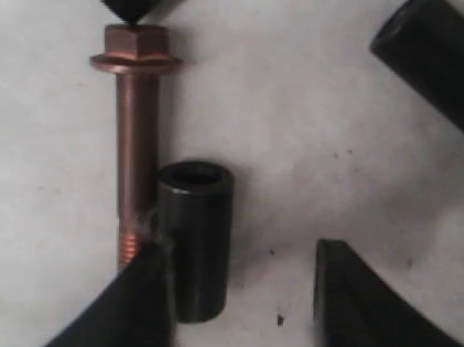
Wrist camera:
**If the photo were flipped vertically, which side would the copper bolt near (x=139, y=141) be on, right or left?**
Left.

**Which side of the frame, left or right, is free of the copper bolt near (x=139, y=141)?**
Right.

